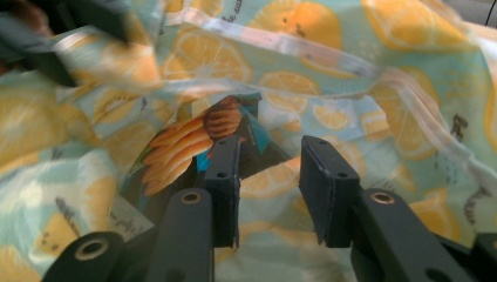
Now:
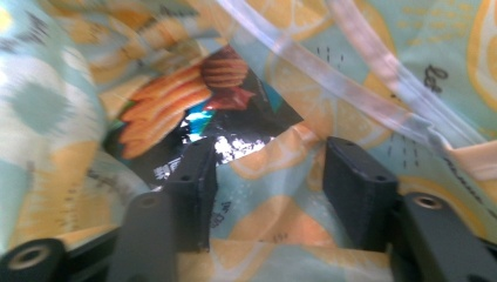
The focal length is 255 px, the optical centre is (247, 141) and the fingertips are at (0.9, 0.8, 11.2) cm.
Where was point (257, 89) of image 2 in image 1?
[247, 135]
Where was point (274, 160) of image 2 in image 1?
[260, 188]
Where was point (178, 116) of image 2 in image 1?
[187, 162]
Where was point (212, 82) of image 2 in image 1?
[213, 132]
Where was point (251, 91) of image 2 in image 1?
[243, 136]
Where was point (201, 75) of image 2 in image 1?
[204, 125]
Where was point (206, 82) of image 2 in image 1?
[208, 132]
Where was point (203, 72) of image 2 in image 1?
[205, 122]
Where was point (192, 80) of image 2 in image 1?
[197, 130]
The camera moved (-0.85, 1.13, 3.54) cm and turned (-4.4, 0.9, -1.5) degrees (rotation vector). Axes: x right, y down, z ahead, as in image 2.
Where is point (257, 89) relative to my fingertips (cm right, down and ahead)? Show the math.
In image 1: (247, 135)
Lens distortion: small
Corrected for the turn = (247, 135) rotated by (4.4, -0.9, 1.5) degrees = (243, 115)
Disparity in y = 115 - 89 = 26 px
Pixels from centre = 115 - 141 = -26 px
Depth = (focal length * move down - pixels from centre * move ahead) / disparity = (255 * 1.13 - (-26) * 3.54) / 26 = (288.15 - (-92.04)) / 26 = 380.19 / 26 = 14.6 cm
Right of the camera = (x - centre x) * depth / focal length = (257 - 247) * 14.6 / 255 = 0.6 cm
Down from the camera = (y - centre y) * depth / focal length = (89 - 141) * 14.6 / 255 = -3.0 cm
From the fingertips = (right, down, depth) - fingertips = (0.6, -3.0, 14.6) - (0.9, 0.8, 11.2) = (-0.3, -3.8, 3.4) cm
If I closed now, would that point be between the fingertips? no
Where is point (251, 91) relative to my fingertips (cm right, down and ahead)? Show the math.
In image 1: (243, 136)
Lens distortion: small
Corrected for the turn = (243, 136) rotated by (4.4, -0.9, 1.5) degrees = (239, 116)
Disparity in y = 116 - 91 = 25 px
Pixels from centre = 116 - 141 = -25 px
Depth = (focal length * move down - pixels from centre * move ahead) / disparity = (255 * 1.13 - (-25) * 3.54) / 25 = (288.15 - (-88.5)) / 25 = 376.65 / 25 = 15.1 cm
Right of the camera = (x - centre x) * depth / focal length = (251 - 247) * 15.1 / 255 = 0.2 cm
Down from the camera = (y - centre y) * depth / focal length = (91 - 141) * 15.1 / 255 = -3.0 cm
From the fingertips = (right, down, depth) - fingertips = (0.2, -3.0, 15.1) - (0.9, 0.8, 11.2) = (-0.7, -3.8, 3.9) cm
If I closed now, would that point be between the fingertips? no
